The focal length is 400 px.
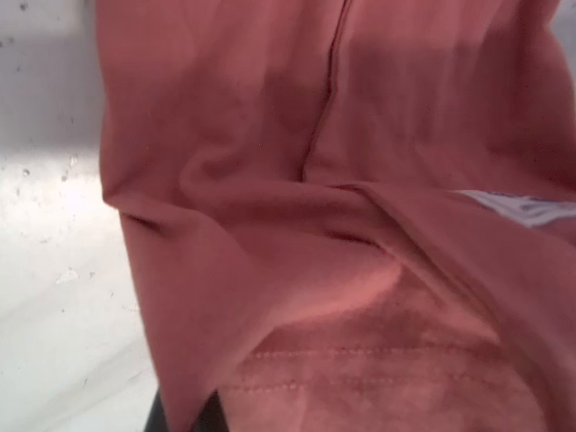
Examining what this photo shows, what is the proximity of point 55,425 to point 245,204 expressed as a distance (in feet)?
0.464

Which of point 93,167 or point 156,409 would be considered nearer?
point 156,409

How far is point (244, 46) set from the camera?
13.4 cm

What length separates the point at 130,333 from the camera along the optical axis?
17.5cm

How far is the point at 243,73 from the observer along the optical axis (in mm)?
137

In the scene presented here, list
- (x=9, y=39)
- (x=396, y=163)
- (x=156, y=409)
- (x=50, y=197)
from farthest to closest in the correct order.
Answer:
(x=396, y=163)
(x=50, y=197)
(x=9, y=39)
(x=156, y=409)

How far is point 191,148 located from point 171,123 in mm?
11

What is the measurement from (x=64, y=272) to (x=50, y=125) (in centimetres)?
5.7

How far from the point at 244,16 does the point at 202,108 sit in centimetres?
3.2

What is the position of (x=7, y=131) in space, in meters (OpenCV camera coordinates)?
(-0.093, -0.026, 0.113)

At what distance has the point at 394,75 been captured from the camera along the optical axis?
169 mm

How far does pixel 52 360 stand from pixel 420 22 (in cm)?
20.1

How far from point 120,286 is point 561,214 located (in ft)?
0.581

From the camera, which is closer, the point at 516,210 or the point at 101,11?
the point at 101,11

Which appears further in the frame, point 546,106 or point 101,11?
point 546,106

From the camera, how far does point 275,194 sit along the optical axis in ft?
0.479

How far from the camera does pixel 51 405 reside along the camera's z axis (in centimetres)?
17.0

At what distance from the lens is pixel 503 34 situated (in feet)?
0.641

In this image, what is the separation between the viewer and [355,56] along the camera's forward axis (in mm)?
158

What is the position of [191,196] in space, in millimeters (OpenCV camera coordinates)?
(-35, -6, 135)

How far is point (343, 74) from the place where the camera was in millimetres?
156

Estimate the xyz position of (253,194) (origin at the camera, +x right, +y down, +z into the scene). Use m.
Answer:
(-0.013, -0.008, 0.143)

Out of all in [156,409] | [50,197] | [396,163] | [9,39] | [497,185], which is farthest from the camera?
[497,185]
